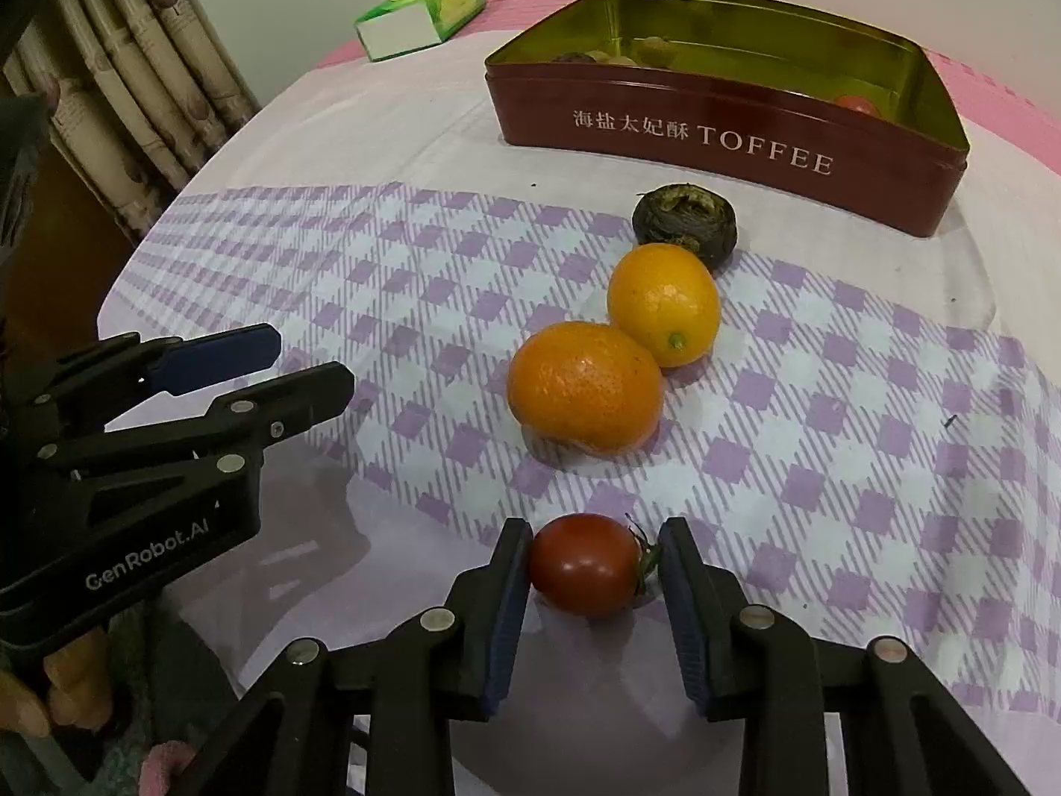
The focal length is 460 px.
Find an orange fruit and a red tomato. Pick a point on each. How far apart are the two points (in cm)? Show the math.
Orange fruit: pixel (582, 383), depth ≈ 11.1 cm
Red tomato: pixel (582, 559), depth ≈ 10.6 cm
Difference across the image ≈ 4.2 cm
Depth difference = 11.1 - 10.6 = 0.5 cm
Straight-line distance = sqrt(difference across the image^2 + depth difference^2) = sqrt(4.2^2 + 0.5^2) = 4.2 cm
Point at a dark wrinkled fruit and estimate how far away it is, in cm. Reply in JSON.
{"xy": [686, 215], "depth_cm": 14.9}
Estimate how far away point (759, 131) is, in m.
0.16
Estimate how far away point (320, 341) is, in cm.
17.9
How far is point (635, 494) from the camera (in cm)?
13.5
